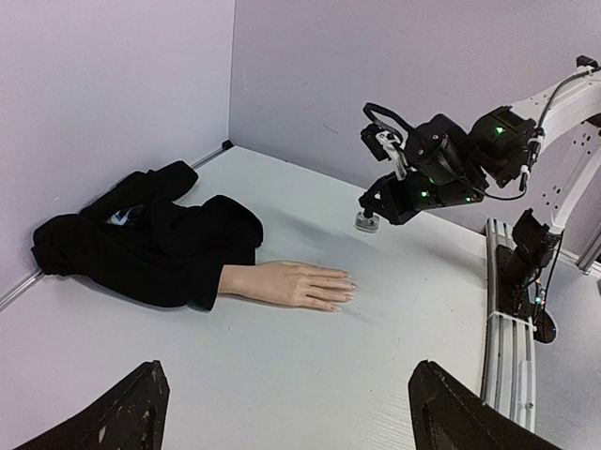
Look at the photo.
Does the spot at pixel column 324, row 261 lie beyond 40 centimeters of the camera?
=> Yes.
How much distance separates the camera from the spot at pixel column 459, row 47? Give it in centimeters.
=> Around 53.4 centimeters.
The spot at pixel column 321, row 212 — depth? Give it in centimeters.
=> Around 66.7 centimeters.
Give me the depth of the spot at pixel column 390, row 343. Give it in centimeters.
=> Around 42.8 centimeters.
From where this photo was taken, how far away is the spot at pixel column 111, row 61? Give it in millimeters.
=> Around 471 millimeters.
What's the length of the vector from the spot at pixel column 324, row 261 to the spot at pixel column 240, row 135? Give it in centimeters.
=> Around 50.7 centimeters.
